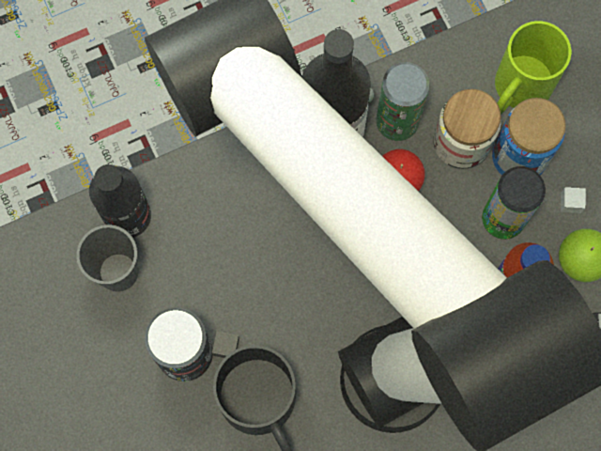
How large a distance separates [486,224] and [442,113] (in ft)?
0.470

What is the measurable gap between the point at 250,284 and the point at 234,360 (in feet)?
0.376

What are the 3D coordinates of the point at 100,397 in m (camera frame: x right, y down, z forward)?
(-0.233, 0.200, 1.478)

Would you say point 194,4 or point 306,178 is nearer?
point 306,178

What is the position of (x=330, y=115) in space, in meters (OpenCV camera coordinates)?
(0.023, -0.084, 0.974)

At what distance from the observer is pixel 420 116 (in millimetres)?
1494

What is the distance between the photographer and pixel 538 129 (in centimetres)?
142.7

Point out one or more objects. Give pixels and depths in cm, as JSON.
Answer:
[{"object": "cube", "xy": [224, 344], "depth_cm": 146.8}, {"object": "jar", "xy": [530, 136], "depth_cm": 142.5}]

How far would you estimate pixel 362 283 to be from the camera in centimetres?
151.2

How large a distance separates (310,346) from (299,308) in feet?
0.153

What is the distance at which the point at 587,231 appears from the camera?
1477 millimetres

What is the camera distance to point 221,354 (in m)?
1.466

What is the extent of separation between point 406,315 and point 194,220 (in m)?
0.678

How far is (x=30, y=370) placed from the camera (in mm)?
1486

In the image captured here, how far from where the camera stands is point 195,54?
3.350ft

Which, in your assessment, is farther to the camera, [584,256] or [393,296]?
[584,256]

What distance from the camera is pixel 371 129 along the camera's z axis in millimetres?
1559

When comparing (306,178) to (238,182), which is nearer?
(306,178)
